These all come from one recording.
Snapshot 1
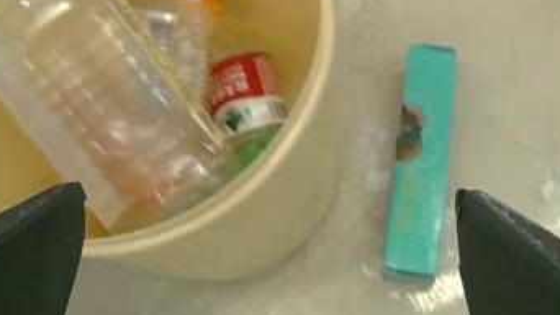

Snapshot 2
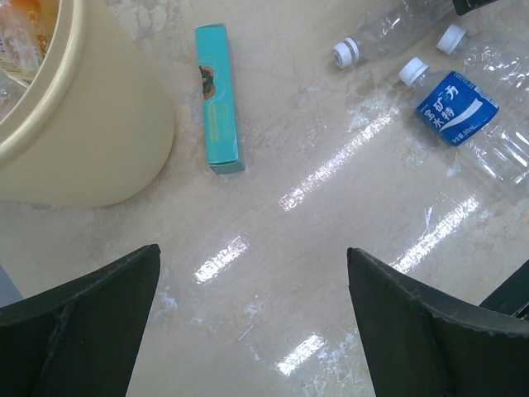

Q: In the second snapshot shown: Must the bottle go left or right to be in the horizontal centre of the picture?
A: Left
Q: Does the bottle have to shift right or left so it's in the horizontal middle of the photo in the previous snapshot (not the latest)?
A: Right
